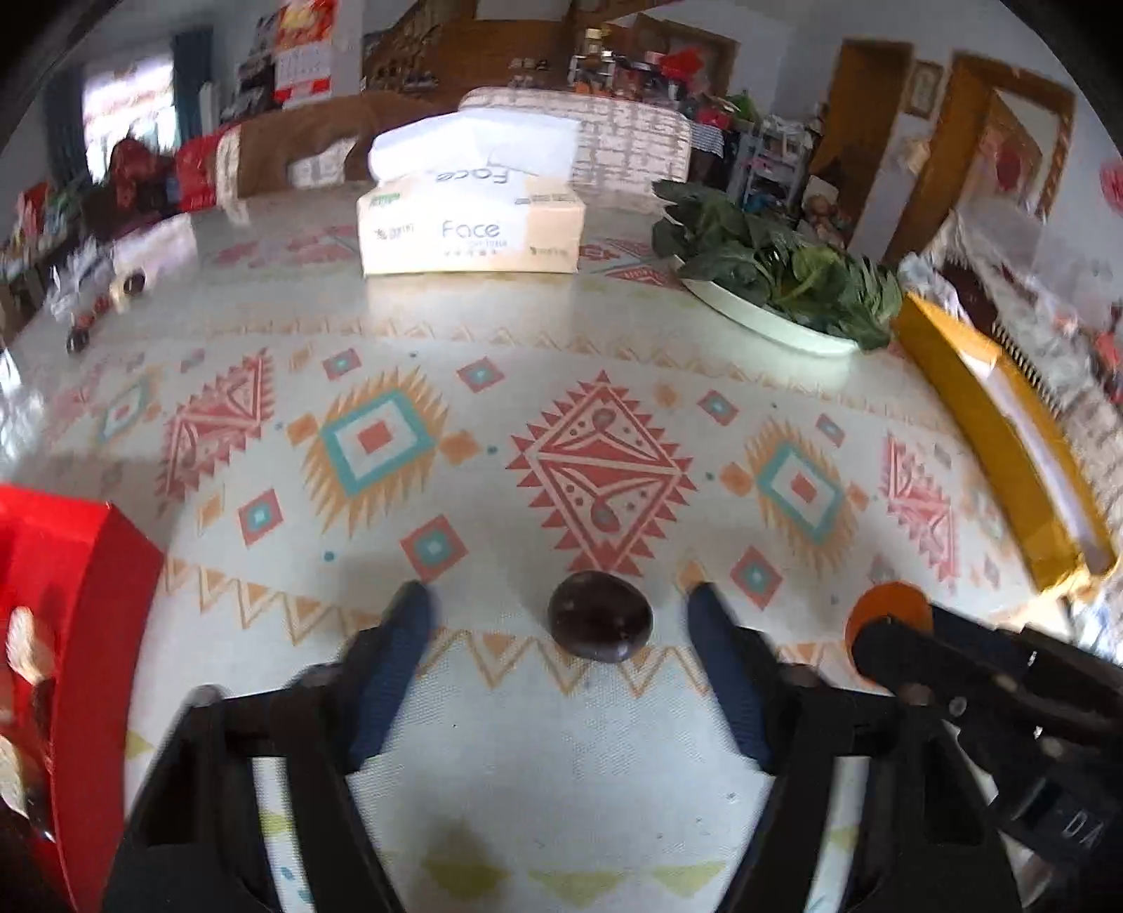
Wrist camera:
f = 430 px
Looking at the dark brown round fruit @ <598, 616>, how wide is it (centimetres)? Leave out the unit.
2.8
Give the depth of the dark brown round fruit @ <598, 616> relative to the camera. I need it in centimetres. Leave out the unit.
10.5
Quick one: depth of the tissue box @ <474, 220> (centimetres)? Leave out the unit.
21.7
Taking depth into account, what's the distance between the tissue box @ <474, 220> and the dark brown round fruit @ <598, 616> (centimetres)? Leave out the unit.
22.3
